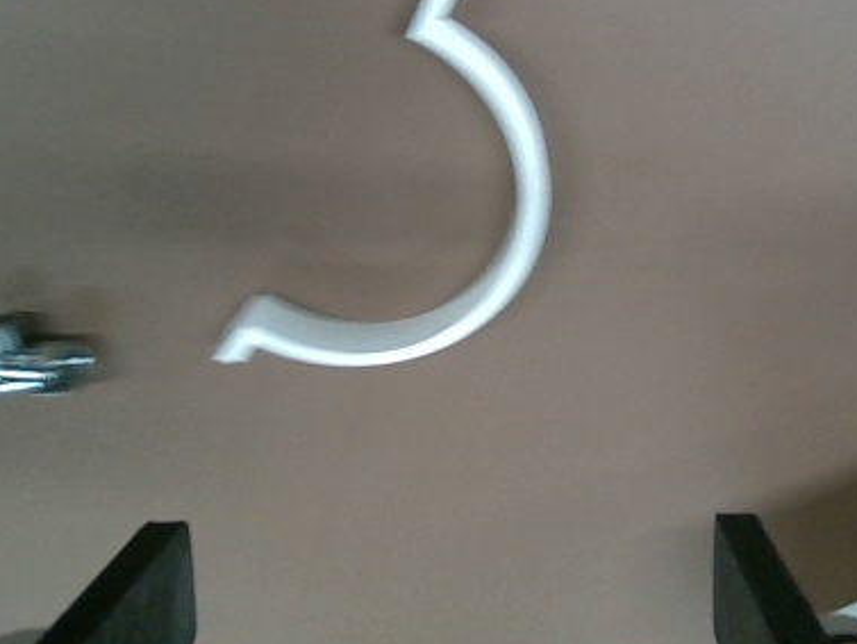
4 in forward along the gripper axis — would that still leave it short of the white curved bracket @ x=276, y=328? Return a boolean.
True
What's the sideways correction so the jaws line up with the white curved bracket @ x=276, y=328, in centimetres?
Left: 9.5 cm
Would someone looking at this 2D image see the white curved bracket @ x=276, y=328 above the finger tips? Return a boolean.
True
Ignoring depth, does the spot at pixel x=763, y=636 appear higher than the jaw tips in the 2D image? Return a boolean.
False
